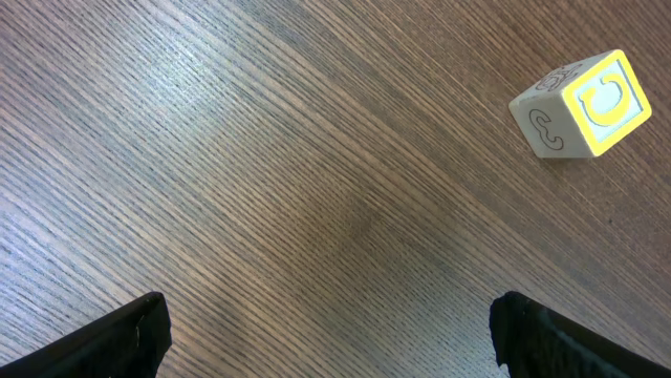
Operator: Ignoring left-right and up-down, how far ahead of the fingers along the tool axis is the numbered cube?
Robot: Roughly 5.7 centimetres.
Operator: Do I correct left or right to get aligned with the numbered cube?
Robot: Should be right.
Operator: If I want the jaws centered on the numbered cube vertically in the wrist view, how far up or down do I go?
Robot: A correction of 4.4 centimetres up.
